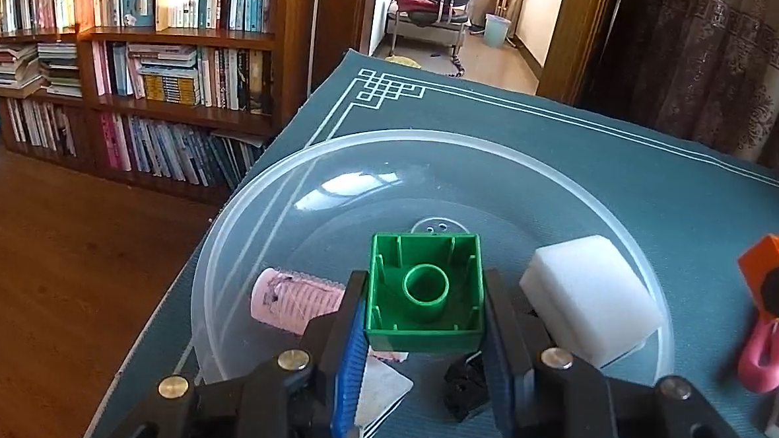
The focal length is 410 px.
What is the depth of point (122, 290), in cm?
88.9
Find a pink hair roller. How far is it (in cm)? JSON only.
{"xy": [292, 300], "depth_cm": 15.9}
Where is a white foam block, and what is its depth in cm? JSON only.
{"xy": [593, 296], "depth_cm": 15.6}
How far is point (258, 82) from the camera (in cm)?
107.7
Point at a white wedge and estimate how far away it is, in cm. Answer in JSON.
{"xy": [381, 389], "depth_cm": 13.9}
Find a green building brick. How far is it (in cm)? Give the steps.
Pixel: (426, 291)
Endpoints: (423, 353), (424, 233)
Apparent size = √((424 - 423)² + (353 - 233)²) = 120 px
Physical size ≈ 3.5 cm
Depth = focal length · physical size / apparent size = 410 · 3.5 / 120 = 12.0 cm
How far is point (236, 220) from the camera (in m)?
0.177
